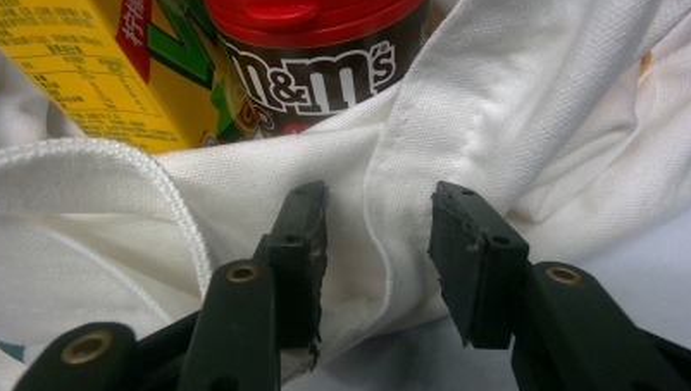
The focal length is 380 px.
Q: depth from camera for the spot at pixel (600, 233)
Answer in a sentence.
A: The range from the camera to the spot at pixel (600, 233) is 4.2 in.
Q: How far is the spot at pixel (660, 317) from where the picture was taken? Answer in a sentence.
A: The distance from the camera to the spot at pixel (660, 317) comes out to 4.0 in.
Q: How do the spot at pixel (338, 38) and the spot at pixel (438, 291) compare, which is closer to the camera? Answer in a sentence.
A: Of the spot at pixel (338, 38) and the spot at pixel (438, 291), nearest the camera position is the spot at pixel (338, 38).
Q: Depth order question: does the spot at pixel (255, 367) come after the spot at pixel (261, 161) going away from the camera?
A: no
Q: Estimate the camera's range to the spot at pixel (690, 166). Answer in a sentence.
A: The estimated depth of the spot at pixel (690, 166) from the camera is 4.2 in.
